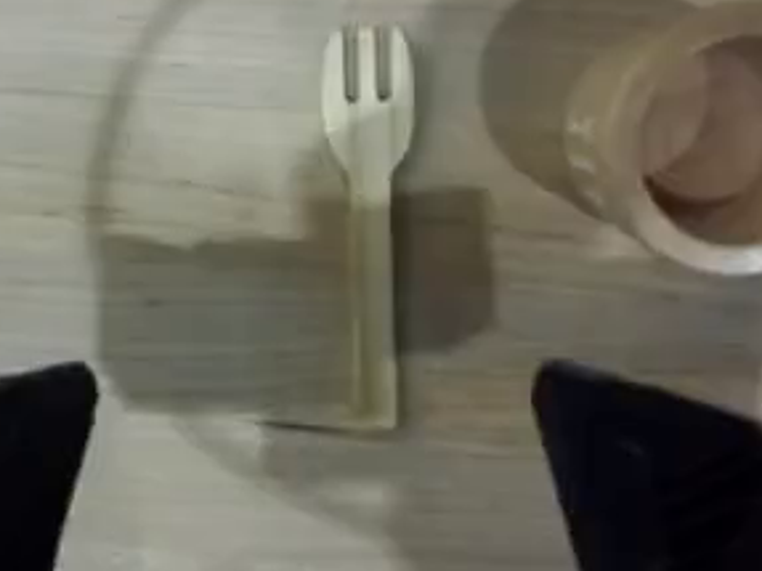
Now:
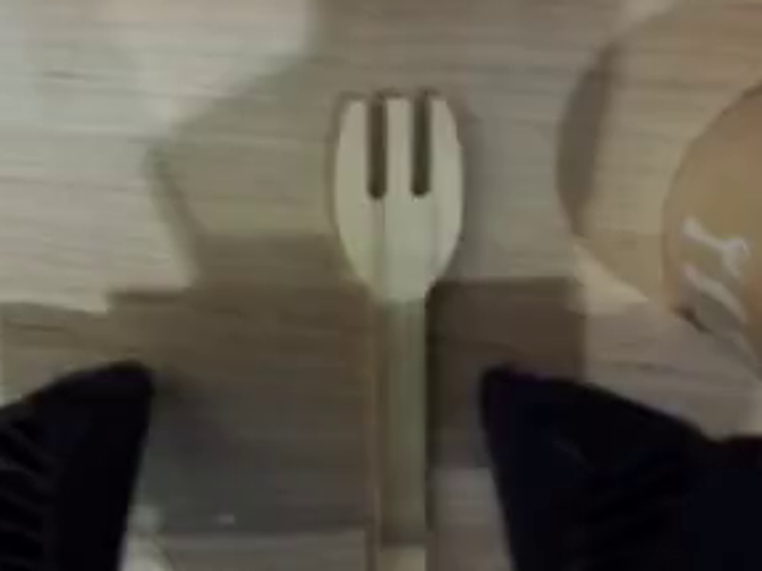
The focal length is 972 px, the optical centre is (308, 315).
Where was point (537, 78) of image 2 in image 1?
[469, 13]
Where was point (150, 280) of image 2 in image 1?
[188, 170]
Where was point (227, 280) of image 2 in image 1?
[245, 169]
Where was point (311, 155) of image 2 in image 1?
[306, 73]
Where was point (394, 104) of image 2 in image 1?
[363, 37]
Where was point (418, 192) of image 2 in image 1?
[381, 98]
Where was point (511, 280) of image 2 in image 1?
[455, 167]
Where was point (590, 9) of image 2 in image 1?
out of view
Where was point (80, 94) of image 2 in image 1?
[141, 31]
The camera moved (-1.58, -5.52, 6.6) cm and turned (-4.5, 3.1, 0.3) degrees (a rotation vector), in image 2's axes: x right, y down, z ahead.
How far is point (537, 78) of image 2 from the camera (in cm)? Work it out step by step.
In image 1: (469, 13)
Lens distortion: small
With the camera's turn undone = (469, 13) rotated by (4.5, -3.1, -0.3) degrees = (417, -71)
Shift in y = -71 − 78 = -149 px
Pixels from centre = -71 − 315 = -386 px
Depth = (focal length × move down − pixels from centre × move ahead) / shift = (972 × (-5.52) − (-386) × 6.6) / (-149) = (-5365.44 − (-2547.6)) / (-149) = -2817.84 / (-149) = 18.9 cm
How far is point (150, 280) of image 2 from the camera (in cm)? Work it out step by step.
In image 1: (188, 170)
Lens distortion: small
With the camera's turn undone = (188, 170) rotated by (4.5, -3.1, -0.3) degrees = (131, 90)
Shift in y = 90 − 280 = -190 px
Pixels from centre = 90 − 315 = -225 px
Depth = (focal length × move down − pixels from centre × move ahead) / shift = (972 × (-5.52) − (-225) × 6.6) / (-190) = (-5365.44 − (-1485)) / (-190) = -3880.44 / (-190) = 20.4 cm
